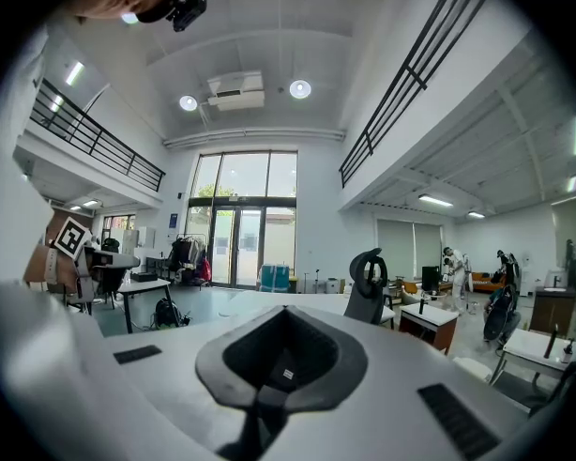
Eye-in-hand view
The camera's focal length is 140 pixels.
How far does the camera sit from the spot at (265, 169) in m? Just the number.
Answer: 4.10
Is the spot at (265, 267) more than 3.2 m from where the picture was taken? Write 1 for yes and 0 for no.
Answer: 0
At what distance from the camera does the spot at (386, 229) appear in m? Just the number.
Answer: 3.62
What's the camera's distance to the spot at (320, 201) in m? Just the number.
Answer: 3.72
How far does the spot at (159, 195) lie from the point of view of this shot in m? Just the number.
Answer: 3.47
What's the z-distance of the spot at (243, 162) from the camera in m? Just the number.
Answer: 4.14
distance camera the spot at (242, 133)
Report lengths in m. Just the number.
Answer: 3.67
